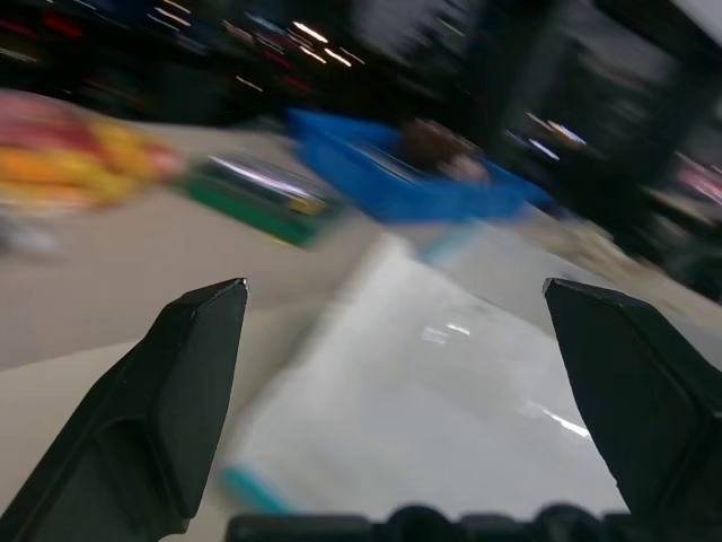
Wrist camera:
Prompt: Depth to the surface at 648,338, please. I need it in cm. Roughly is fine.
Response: 7 cm

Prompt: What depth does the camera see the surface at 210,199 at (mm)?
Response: 370 mm

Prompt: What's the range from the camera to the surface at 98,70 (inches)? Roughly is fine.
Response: 32 in

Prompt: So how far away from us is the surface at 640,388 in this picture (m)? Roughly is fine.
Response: 0.07 m

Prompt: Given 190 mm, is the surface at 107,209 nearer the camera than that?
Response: no

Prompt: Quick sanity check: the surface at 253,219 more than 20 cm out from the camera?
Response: yes

